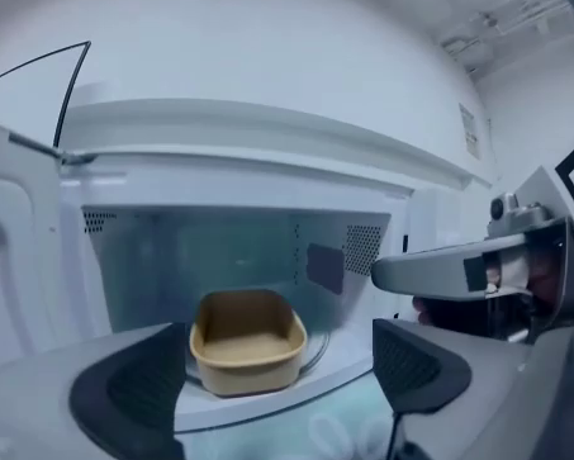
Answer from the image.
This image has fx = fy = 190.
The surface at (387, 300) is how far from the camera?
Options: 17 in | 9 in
9 in
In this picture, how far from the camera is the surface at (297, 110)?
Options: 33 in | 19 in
33 in
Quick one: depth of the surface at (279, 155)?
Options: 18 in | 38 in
38 in
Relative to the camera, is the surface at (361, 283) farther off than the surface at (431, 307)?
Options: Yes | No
Yes
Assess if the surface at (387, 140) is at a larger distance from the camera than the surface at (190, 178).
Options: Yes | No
Yes
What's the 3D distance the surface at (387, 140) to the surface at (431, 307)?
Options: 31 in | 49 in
49 in
